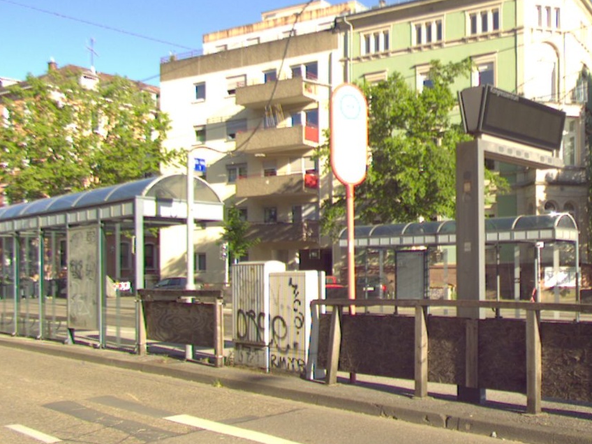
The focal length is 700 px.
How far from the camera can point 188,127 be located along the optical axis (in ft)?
161

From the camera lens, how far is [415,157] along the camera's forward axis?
3081 centimetres

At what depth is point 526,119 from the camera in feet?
24.7

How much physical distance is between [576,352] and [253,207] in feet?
130

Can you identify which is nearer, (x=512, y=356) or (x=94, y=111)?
(x=512, y=356)

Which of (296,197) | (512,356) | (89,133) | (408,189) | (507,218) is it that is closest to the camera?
(512,356)

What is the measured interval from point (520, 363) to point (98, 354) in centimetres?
819

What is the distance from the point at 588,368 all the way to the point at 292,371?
4.16 metres

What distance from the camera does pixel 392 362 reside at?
24.9 ft

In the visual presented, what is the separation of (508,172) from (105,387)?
1135 inches

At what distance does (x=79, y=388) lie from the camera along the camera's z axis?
960cm

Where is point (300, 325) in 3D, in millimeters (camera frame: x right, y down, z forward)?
(78, 1263, 8827)

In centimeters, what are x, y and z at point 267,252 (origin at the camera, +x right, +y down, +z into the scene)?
(-165, 184, 4425)

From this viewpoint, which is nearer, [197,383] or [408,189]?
[197,383]

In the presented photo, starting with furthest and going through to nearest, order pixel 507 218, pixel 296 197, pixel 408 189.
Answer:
1. pixel 296 197
2. pixel 507 218
3. pixel 408 189

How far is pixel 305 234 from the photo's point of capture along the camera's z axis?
134ft

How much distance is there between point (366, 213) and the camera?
32744 mm

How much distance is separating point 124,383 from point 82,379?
0.88 m

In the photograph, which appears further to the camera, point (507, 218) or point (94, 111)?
point (94, 111)

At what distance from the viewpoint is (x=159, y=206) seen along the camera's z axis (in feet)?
40.8

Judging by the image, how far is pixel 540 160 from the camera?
25.1ft

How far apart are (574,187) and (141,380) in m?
28.0

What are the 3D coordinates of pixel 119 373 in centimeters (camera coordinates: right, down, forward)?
(-257, 221, 1092)
